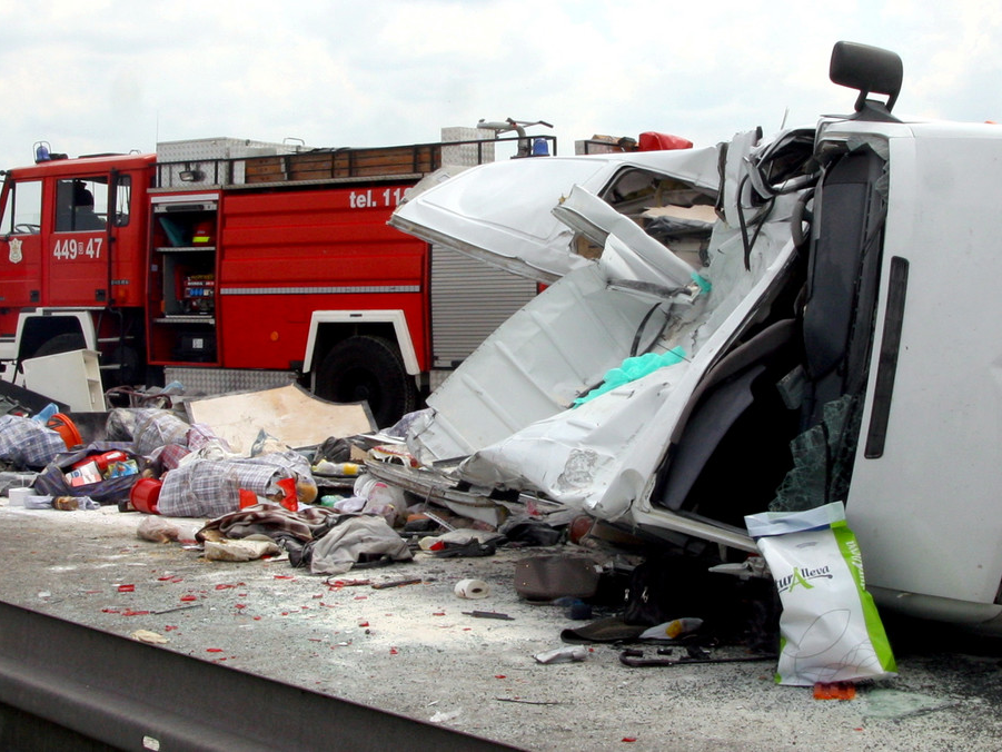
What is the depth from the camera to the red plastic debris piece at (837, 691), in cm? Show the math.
Edges: (813, 690), (856, 691)
Actual size across the view ≈ 14.0 cm
Size in the image = √((856 − 813)² + (691 − 690)²) = 43 px
Focal length ≈ 1290 px
Depth = focal length × actual size / size in the image = 1290 × 14.0 / 43 = 420.0 cm
